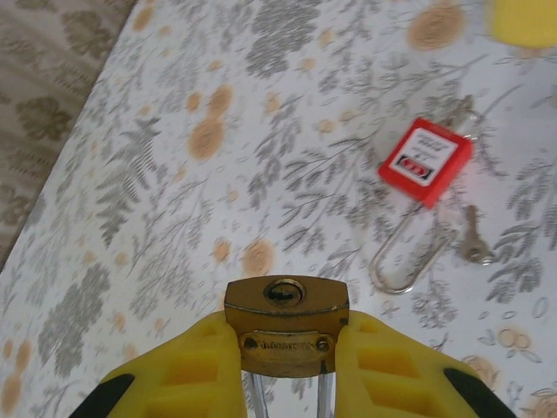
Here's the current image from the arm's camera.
<question>how far the key at pixel (473, 246) from the brass padlock at pixel (285, 306)</question>
<answer>approx. 16.5 centimetres</answer>
<question>closer to camera: the brass padlock at pixel (285, 306) or point (159, 20)?</question>
<answer>the brass padlock at pixel (285, 306)</answer>
<question>Tell me if point (103, 164) is farther away than the key at pixel (473, 246). (yes/no)</question>
<answer>yes</answer>
<question>From point (103, 164), how far is point (429, 195)?</question>
<answer>approx. 38.4 centimetres</answer>
<question>If you stretched a string from point (114, 80) straight to point (494, 171), how long would it be?</question>
<answer>approx. 47.3 centimetres</answer>
